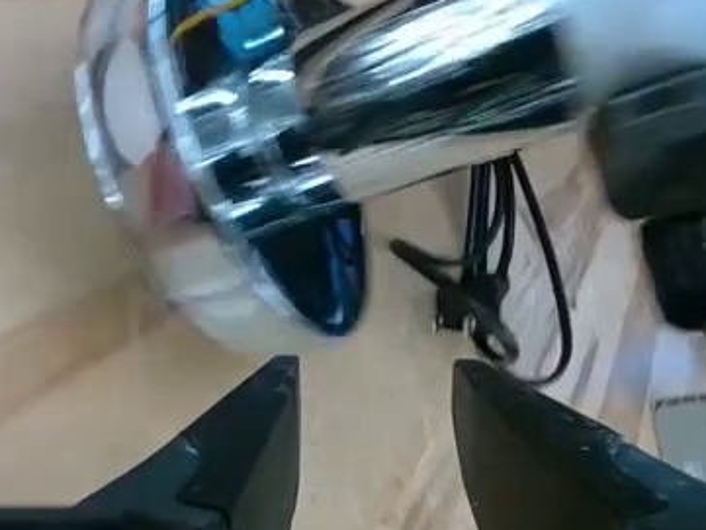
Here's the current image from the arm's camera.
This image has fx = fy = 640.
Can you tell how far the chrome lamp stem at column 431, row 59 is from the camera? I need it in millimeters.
109 mm
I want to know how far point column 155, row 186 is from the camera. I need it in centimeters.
11.3 cm
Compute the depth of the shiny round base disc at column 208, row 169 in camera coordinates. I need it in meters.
0.111 m
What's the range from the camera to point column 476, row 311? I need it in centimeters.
27.5 cm
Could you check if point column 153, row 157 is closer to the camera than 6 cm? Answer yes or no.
no
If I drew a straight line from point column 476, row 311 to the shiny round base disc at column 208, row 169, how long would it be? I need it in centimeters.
18.5 cm
